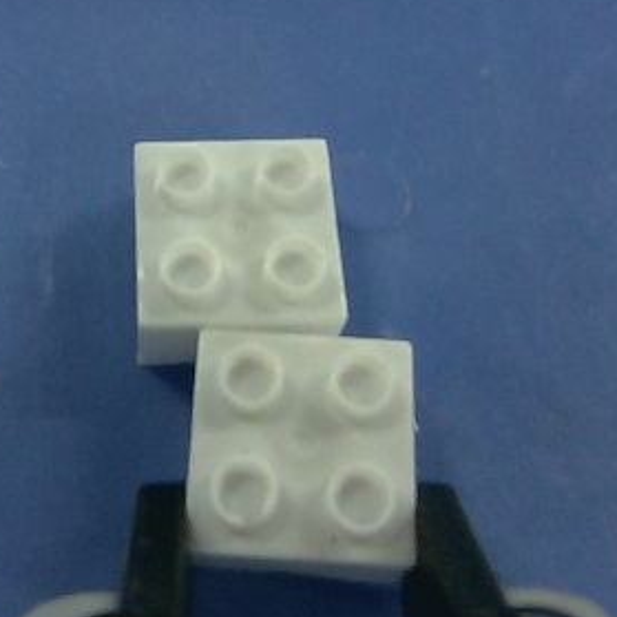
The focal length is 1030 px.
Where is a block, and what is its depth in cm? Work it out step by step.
Pixel: (299, 483)
Edges: (297, 570), (310, 336)
Size in pixels = √((310 - 297)² + (570 - 336)²) = 234 px
Real size ≈ 3.2 cm
Distance from the camera = focal length × real size / size in pixels = 1030 × 3.2 / 234 = 14.1 cm
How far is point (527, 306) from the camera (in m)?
0.180
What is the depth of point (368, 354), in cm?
14.9
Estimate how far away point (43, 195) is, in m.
0.184
